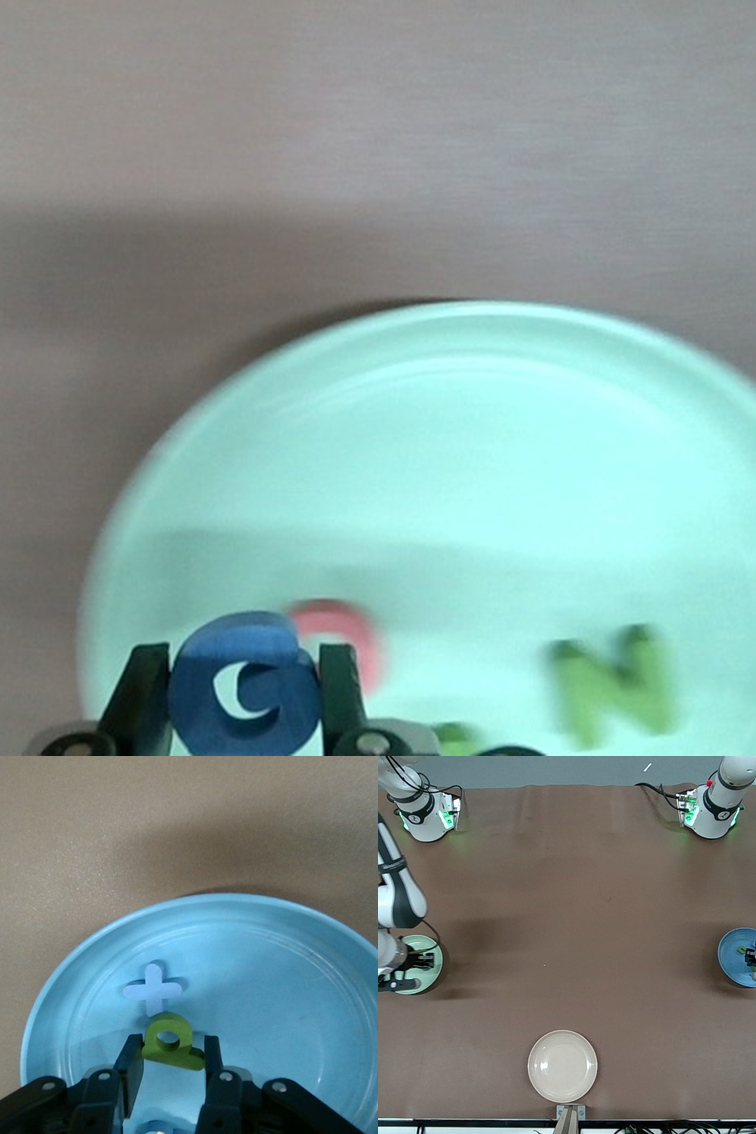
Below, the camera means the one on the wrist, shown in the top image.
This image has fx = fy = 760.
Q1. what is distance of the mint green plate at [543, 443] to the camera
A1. 8.1 inches

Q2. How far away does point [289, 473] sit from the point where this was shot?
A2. 8.0 inches

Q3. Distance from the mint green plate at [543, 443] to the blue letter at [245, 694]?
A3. 4.1 inches

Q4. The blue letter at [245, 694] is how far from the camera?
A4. 5.5 inches

